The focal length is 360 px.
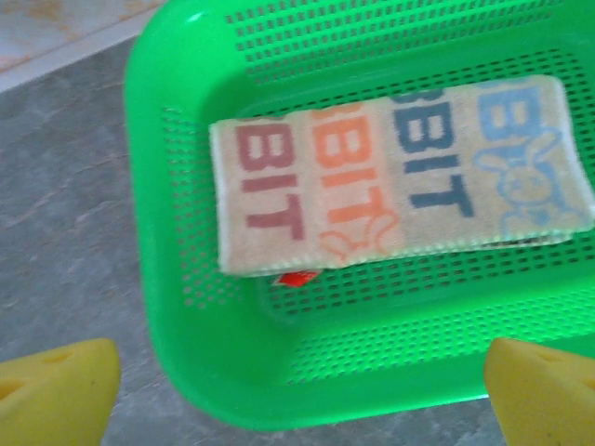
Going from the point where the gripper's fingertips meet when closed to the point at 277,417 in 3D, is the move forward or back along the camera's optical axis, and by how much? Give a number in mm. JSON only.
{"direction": "forward", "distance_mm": 88}

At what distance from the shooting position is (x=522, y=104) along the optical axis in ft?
0.85

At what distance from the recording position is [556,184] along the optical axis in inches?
9.78

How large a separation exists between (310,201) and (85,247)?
20.3cm

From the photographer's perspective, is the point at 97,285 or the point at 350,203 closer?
the point at 350,203

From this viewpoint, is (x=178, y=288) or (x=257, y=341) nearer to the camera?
(x=178, y=288)

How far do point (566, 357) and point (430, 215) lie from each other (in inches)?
7.24

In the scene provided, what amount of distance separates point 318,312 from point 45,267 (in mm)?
242

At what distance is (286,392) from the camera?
18.7cm

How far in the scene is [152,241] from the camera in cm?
20.5

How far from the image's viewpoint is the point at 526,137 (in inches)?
10.09

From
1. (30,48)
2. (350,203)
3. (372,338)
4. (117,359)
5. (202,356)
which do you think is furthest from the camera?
(30,48)

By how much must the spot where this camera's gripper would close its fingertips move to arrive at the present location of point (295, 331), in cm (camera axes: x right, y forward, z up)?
(-0.5, 17.8, -4.8)

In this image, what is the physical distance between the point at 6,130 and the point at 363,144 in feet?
1.10

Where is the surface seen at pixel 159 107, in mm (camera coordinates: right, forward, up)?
(-89, 227, 71)

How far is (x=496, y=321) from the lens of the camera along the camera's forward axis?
0.22 m

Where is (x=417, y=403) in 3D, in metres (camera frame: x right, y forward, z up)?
(0.056, 0.172, -0.088)

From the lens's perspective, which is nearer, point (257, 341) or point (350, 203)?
point (257, 341)

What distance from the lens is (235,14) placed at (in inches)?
9.32

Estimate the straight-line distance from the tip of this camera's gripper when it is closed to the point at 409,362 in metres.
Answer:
0.12

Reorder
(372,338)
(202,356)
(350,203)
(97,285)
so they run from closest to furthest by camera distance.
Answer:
(202,356), (372,338), (350,203), (97,285)

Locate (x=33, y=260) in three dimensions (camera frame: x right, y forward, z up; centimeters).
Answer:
(-23.5, 31.7, -3.6)

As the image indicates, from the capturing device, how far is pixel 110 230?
31.3cm

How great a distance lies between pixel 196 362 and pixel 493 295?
20.6cm

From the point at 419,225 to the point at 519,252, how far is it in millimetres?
84

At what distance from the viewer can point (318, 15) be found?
248 mm

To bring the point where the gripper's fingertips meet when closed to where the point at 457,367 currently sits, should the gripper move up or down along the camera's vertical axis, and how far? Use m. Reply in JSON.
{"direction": "down", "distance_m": 0.037}
